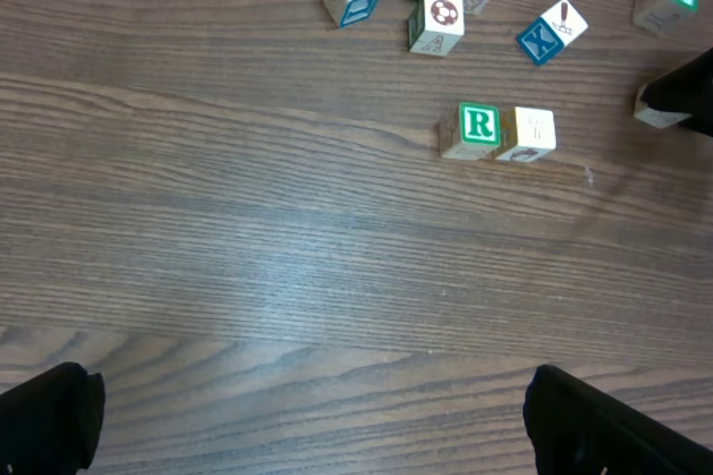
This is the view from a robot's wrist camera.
> displacement to the soccer-ball block at (436, 20), fingertip origin, gripper axes
Use meters.
0.099 m right, 0.078 m up, 0.273 m forward
